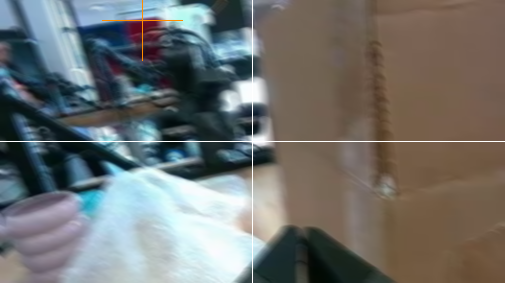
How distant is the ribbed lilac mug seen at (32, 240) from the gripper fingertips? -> 16.1 inches
